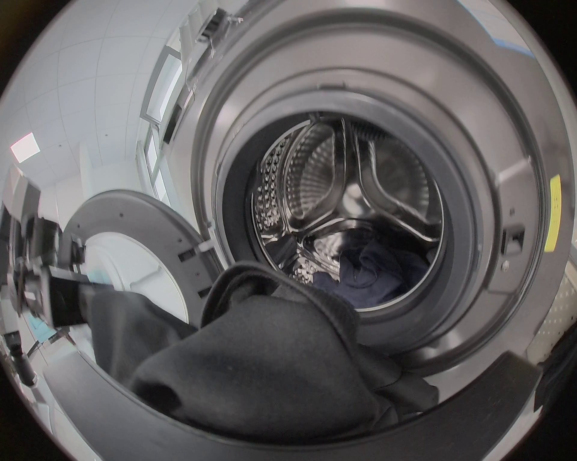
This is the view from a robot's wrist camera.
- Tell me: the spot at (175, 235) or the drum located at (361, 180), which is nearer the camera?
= spot at (175, 235)
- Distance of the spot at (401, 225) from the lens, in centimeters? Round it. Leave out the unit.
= 34
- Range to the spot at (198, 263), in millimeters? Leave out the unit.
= 252
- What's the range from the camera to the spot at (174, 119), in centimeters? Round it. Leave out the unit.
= 21
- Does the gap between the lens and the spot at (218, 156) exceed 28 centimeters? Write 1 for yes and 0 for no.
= 0
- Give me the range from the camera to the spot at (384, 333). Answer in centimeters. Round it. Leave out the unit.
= 16
